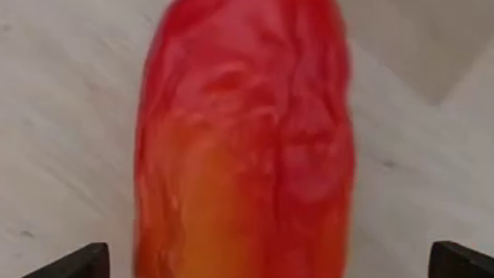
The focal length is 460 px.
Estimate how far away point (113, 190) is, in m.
0.15
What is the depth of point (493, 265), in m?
0.09
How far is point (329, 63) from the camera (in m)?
0.10
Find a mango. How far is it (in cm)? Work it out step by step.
Pixel: (244, 171)
Opposite edges: (134, 179), (353, 179)
Size in pixels = 353 - 134 = 219 px
Actual size ~ 4.9 cm
Depth = focal length * actual size / size in pixels = 460 * 4.9 / 219 = 10.3 cm
